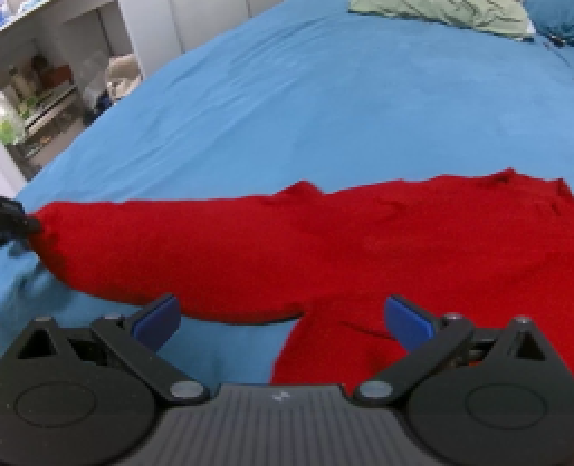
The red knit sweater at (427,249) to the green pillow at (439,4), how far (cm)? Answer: 94.5 cm
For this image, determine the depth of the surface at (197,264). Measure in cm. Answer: 27.2 cm
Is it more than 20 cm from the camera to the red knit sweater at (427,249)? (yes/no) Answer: yes
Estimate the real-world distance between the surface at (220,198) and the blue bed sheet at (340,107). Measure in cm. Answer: 23.7 cm
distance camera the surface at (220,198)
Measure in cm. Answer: 33.9 cm
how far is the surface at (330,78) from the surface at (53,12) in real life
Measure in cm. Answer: 95.4 cm
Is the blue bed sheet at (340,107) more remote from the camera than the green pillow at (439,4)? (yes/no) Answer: no
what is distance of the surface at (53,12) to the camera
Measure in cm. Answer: 63.3 cm
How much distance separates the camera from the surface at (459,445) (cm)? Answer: 3.9 cm
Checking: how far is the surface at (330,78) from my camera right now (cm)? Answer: 51.0 cm
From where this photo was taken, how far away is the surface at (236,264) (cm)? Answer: 27.3 cm
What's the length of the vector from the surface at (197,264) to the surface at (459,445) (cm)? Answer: 25.8 cm
